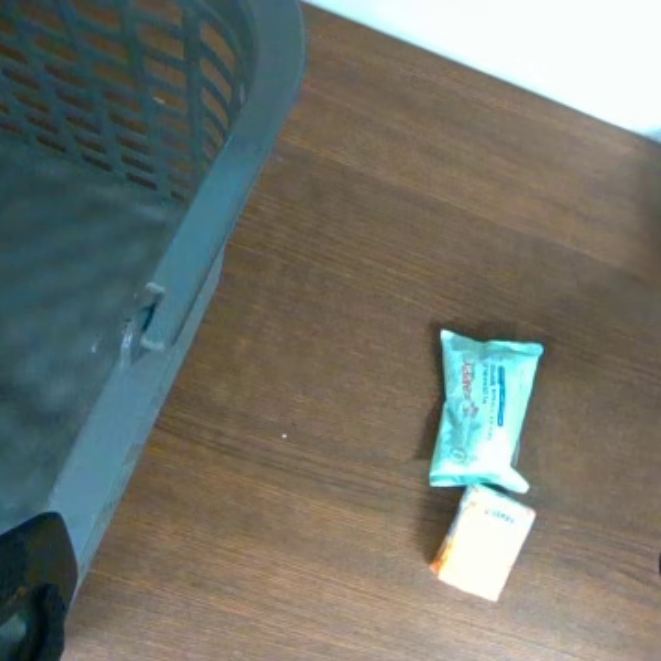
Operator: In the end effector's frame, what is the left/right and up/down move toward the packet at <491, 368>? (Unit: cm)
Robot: 9.7cm to the right and 17.0cm down
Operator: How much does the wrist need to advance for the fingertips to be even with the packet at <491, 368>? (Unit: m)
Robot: ~0.357m
